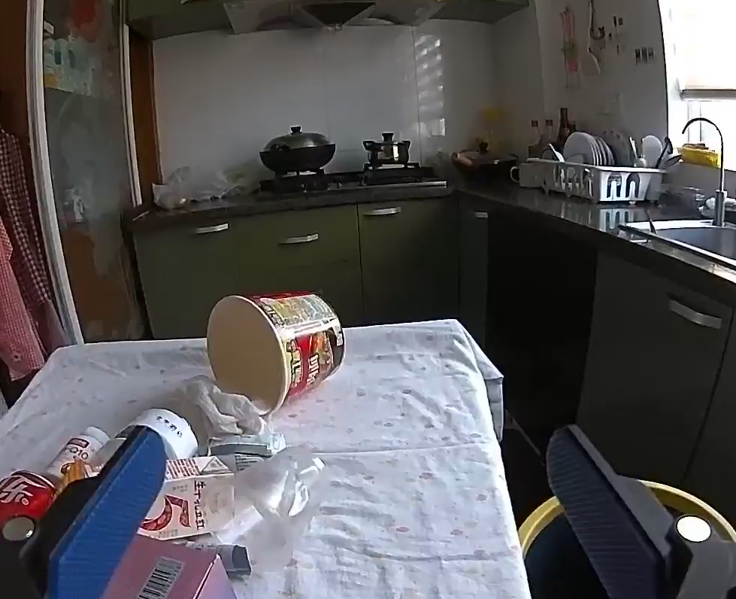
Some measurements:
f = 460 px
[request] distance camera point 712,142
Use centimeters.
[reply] 104.4
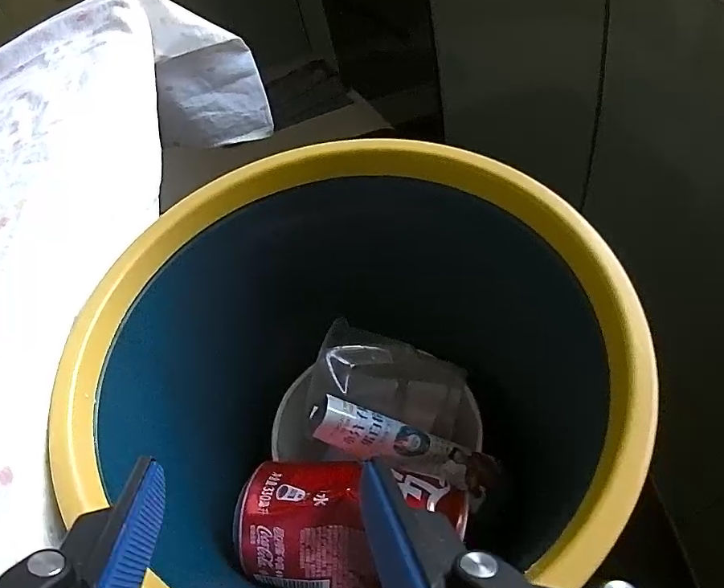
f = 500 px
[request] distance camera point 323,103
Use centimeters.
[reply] 144.3
